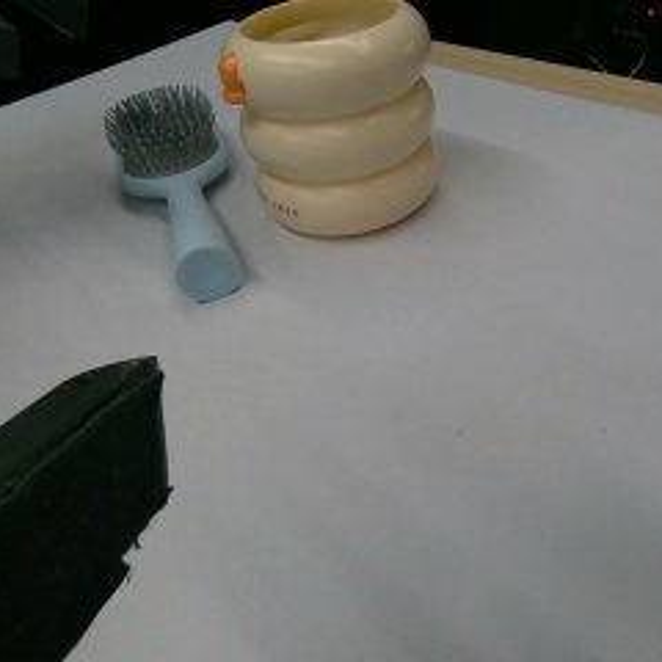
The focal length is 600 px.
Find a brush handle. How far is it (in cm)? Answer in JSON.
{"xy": [208, 268], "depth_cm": 28.6}
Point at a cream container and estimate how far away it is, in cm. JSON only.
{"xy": [321, 64], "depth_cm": 25.7}
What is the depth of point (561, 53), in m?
1.382
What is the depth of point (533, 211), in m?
0.322
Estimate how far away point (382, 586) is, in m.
0.182
